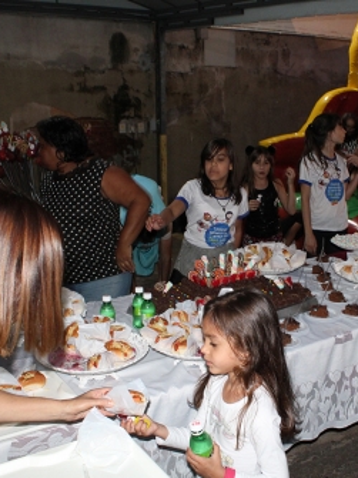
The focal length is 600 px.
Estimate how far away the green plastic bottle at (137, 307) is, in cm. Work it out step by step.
Edges: (138, 286), (136, 328)
Physical size ≈ 20.5 cm
Size in the image = √((138 − 136)² + (328 − 286)²) = 42 px
Depth = focal length × physical size / size in the image = 600 × 20.5 / 42 = 292.9 cm
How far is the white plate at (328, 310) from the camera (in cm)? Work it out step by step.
Edges: (299, 317), (339, 308)
Physical size ≈ 21.0 cm
Size in the image = √((339 − 299)² + (317 − 308)²) = 41 px
Depth = focal length × physical size / size in the image = 600 × 21.0 / 41 = 307.3 cm
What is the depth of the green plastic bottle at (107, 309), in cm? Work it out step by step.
Edges: (110, 295), (110, 320)
Physical size ≈ 11.9 cm
Size in the image = 320 − 295 = 25 px
Depth = focal length × physical size / size in the image = 600 × 11.9 / 25 = 285.6 cm
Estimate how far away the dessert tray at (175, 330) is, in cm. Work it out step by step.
Edges: (140, 330), (201, 331)
Physical size ≈ 27.5 cm
Size in the image = √((201 − 140)² + (331 − 330)²) = 61 px
Depth = focal length × physical size / size in the image = 600 × 27.5 / 61 = 270.5 cm
